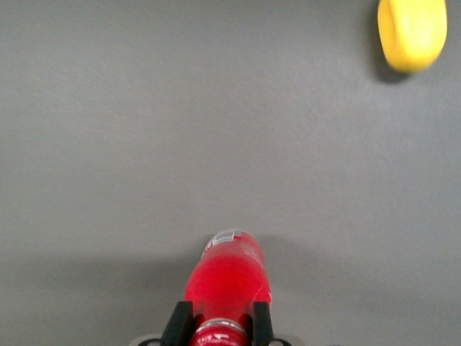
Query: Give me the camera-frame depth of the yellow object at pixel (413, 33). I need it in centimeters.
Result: approx. 28.2 cm
